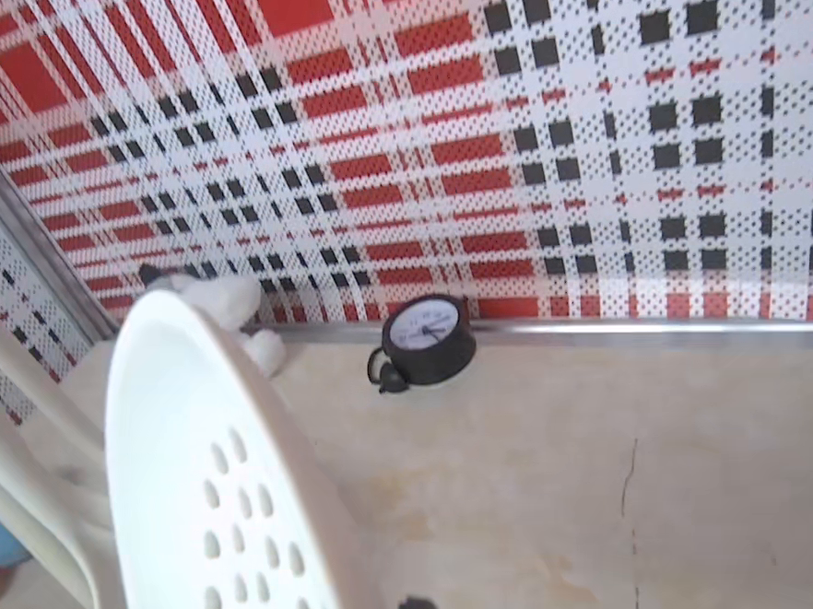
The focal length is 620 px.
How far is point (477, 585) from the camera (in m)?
0.434
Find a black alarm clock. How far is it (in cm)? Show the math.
Position in the image: (425, 340)
Endpoints: (405, 305), (429, 384)
Apparent size = √((429 − 405)² + (384 − 305)²) = 83 px
Actual size ≈ 8.4 cm
Distance from the camera = focal length × actual size / apparent size = 620 × 8.4 / 83 = 62.7 cm
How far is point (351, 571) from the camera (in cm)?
8.1
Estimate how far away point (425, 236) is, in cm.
65.5
